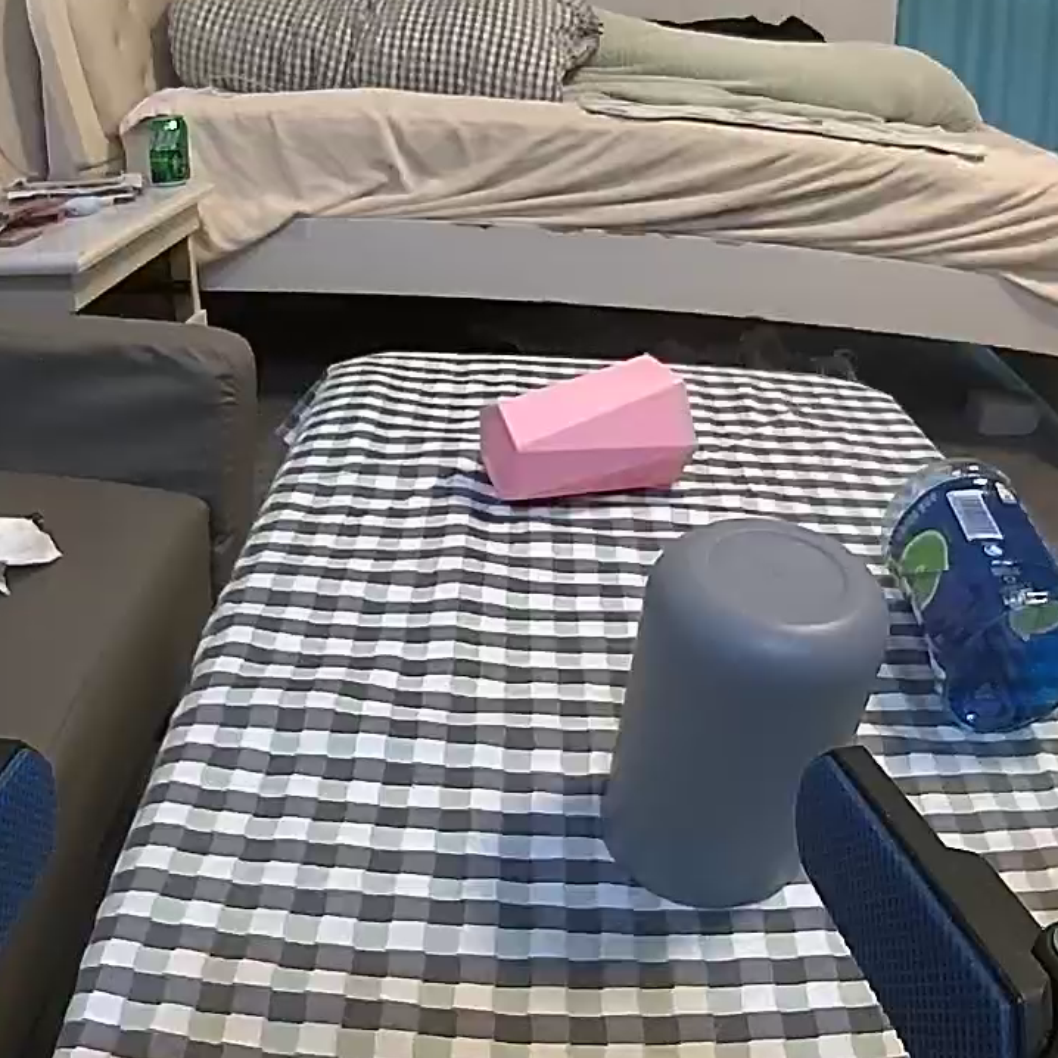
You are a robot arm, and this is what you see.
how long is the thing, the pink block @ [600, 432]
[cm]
About 10.6 cm
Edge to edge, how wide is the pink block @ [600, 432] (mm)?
About 57 mm
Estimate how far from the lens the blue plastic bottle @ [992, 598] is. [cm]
About 28.0 cm
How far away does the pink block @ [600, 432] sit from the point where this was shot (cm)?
About 43.0 cm
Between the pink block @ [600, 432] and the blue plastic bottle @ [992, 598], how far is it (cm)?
About 20.4 cm
